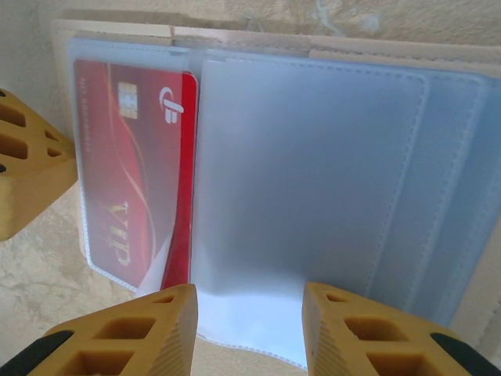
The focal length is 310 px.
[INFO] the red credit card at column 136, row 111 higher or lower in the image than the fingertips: higher
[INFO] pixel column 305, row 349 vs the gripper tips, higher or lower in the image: lower
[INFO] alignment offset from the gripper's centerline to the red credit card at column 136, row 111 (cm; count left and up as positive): (3.9, 4.8)
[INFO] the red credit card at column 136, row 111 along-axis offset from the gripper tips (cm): 3.4
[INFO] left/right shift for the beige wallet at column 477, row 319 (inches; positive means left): -2.3
